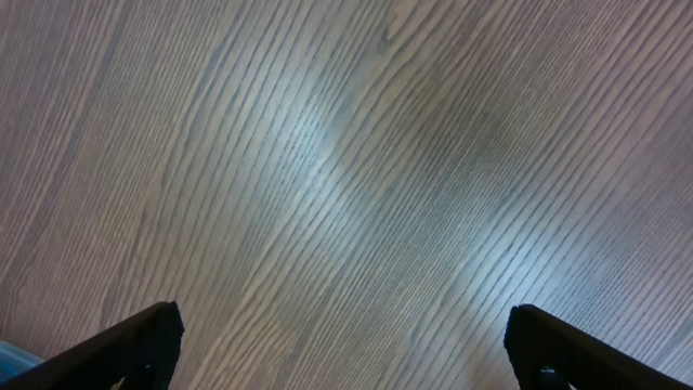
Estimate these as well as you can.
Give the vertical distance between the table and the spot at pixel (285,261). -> Around 0 millimetres
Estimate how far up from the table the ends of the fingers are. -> Around 228 millimetres
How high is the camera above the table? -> Around 314 millimetres
